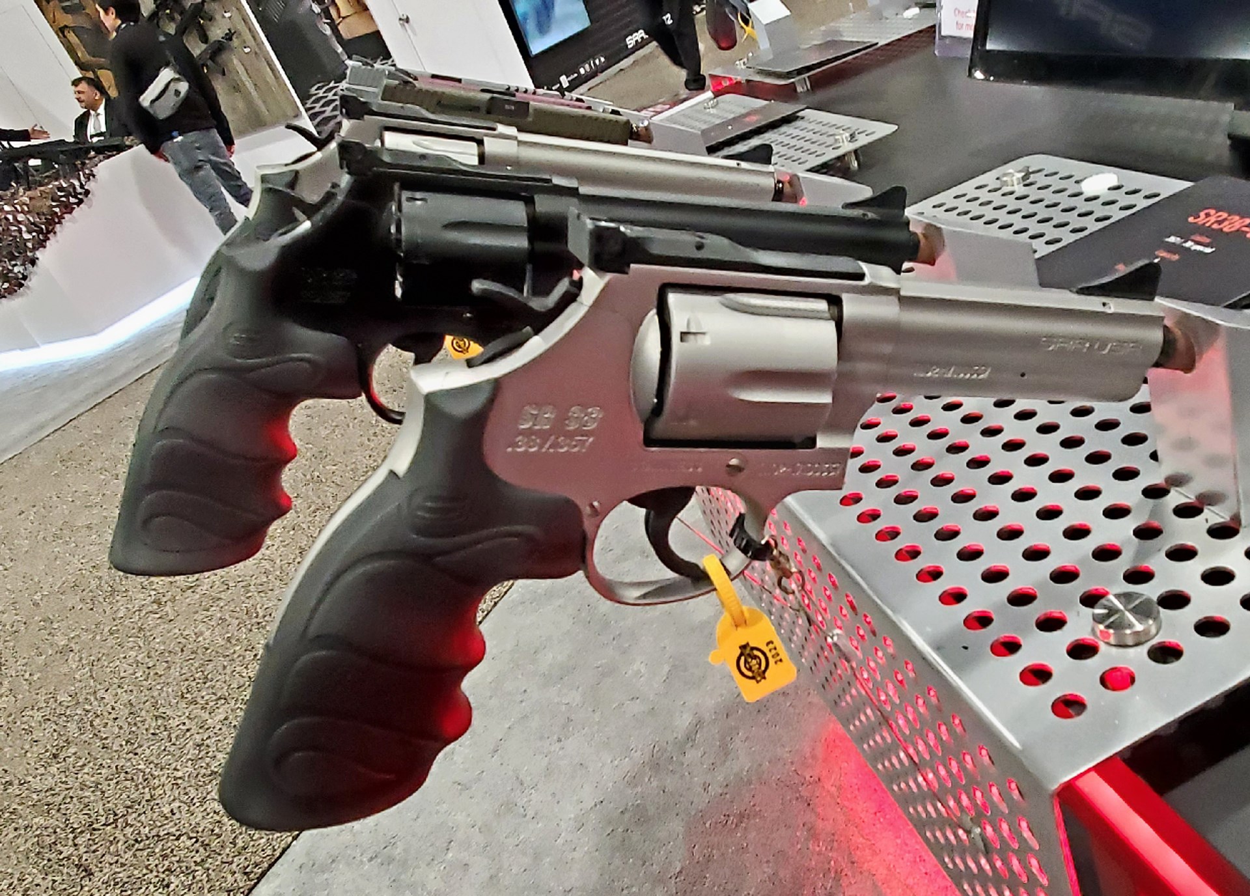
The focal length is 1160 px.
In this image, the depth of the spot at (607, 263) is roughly 26.4cm.
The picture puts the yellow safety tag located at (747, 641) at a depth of 34.6cm.
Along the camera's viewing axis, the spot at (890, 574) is 31.3cm out.
